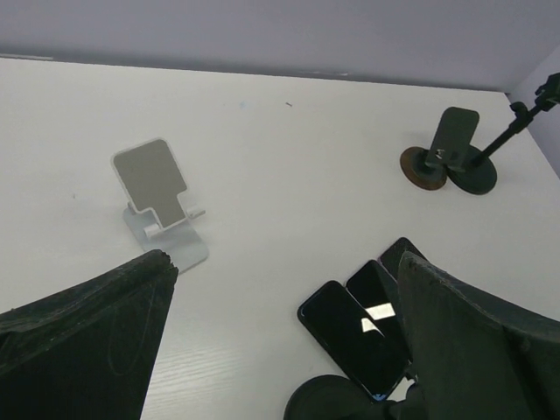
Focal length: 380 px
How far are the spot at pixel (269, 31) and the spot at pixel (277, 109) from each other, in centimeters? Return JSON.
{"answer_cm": 13}
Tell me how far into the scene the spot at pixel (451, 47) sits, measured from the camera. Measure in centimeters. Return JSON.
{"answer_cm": 75}
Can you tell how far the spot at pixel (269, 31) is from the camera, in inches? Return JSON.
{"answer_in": 25}
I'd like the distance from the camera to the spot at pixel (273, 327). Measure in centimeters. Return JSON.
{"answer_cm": 47}
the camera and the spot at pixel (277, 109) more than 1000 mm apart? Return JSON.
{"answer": false}
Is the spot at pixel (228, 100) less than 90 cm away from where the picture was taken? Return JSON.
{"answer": true}
